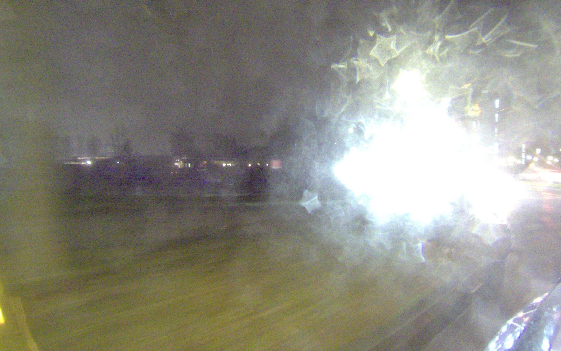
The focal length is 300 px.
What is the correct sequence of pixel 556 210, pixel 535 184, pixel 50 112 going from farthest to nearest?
1. pixel 535 184
2. pixel 556 210
3. pixel 50 112

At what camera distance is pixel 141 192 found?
1477cm

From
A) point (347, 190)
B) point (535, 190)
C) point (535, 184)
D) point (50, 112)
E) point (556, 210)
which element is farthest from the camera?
point (535, 184)

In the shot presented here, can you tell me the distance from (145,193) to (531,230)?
1564 cm

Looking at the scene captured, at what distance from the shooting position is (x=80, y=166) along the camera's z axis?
52.9ft

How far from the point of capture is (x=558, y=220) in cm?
924

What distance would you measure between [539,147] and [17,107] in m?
57.8

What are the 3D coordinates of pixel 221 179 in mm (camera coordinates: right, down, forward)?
(-3114, 190, 15928)

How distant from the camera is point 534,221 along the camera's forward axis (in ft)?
30.2

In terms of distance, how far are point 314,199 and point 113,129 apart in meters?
67.4

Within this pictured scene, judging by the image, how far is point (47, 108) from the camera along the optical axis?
314 centimetres

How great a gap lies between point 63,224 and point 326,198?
396 inches

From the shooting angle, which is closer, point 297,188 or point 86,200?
point 86,200

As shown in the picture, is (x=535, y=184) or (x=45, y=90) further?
(x=535, y=184)

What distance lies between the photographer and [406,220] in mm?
8518

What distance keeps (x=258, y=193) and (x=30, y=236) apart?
11073 millimetres

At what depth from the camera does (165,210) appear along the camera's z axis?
30.0 feet

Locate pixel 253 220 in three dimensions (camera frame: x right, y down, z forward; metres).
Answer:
(-0.73, 1.15, 8.04)

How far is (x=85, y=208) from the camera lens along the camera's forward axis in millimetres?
8724

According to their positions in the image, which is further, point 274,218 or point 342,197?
point 342,197

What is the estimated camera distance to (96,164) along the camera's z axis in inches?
641

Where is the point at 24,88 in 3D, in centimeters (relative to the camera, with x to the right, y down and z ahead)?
(-254, -83, 294)

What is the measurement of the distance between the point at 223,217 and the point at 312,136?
14.2m
